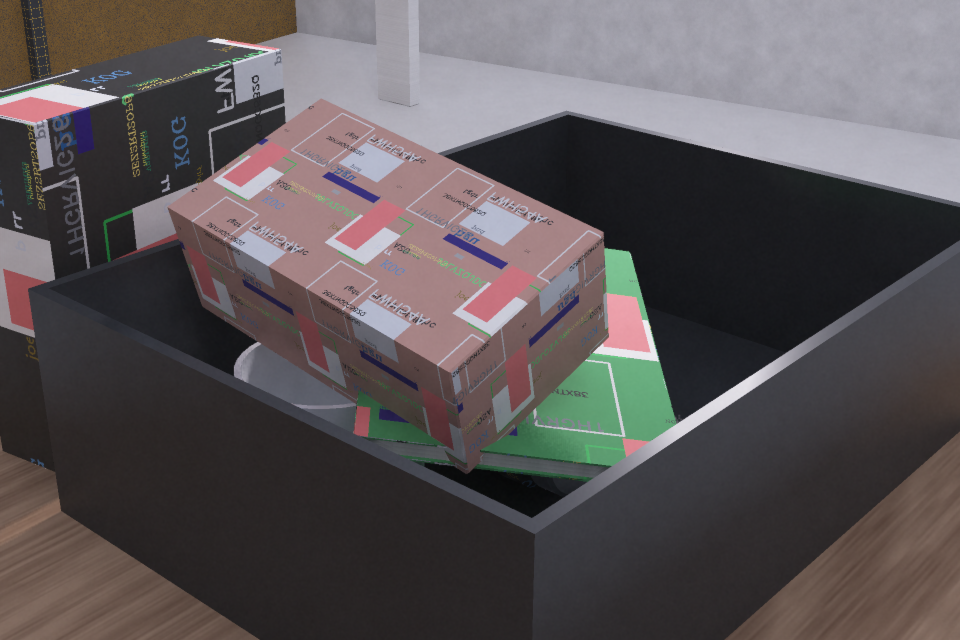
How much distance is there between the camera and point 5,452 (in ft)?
2.342

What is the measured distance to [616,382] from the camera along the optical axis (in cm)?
61.8

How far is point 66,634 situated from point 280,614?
9.8 cm

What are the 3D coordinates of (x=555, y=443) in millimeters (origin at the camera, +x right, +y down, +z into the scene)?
(32, 52, 566)

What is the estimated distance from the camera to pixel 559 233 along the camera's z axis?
559mm

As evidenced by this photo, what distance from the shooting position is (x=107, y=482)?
62.0 cm

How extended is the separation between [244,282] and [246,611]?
0.468 ft

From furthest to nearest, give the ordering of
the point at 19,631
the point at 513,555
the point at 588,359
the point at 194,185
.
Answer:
1. the point at 194,185
2. the point at 588,359
3. the point at 19,631
4. the point at 513,555

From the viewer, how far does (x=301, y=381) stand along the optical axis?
0.669 m

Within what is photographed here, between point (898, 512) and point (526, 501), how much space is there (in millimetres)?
185

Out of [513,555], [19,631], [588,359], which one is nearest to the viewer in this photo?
[513,555]

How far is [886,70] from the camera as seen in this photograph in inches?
134.82

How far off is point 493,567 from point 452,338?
10.5 centimetres

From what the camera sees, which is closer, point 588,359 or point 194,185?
point 588,359

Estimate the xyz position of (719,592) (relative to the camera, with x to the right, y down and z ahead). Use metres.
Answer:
(0.100, 0.113, 0.555)

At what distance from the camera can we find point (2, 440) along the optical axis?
0.710 m

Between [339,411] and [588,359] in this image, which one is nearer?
[339,411]

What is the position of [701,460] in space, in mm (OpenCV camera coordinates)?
(84, 53, 508)

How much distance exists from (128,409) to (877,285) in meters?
0.426

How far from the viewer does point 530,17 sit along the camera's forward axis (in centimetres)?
394.9

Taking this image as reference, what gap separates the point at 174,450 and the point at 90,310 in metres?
0.076

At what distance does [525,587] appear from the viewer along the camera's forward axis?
0.444 meters
